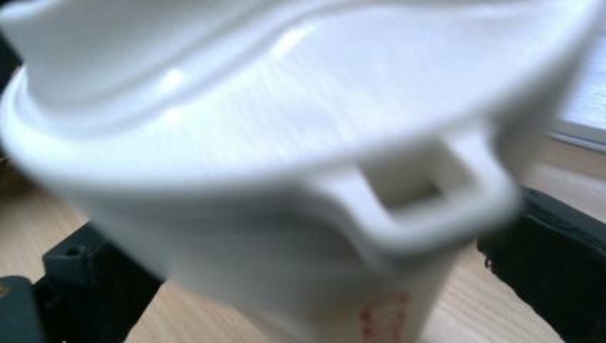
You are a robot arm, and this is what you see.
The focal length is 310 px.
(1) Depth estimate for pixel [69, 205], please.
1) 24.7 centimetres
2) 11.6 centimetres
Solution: 1) 24.7 centimetres
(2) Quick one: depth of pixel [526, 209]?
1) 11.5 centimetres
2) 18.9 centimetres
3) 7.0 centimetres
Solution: 3) 7.0 centimetres
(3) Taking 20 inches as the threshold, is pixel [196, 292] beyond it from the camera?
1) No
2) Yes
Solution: 1) No
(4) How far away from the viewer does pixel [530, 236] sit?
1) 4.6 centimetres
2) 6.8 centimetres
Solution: 2) 6.8 centimetres
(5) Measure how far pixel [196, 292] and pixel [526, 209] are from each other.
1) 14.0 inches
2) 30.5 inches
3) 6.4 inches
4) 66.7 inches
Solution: 3) 6.4 inches
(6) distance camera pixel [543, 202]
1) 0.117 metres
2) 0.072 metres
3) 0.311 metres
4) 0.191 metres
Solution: 2) 0.072 metres
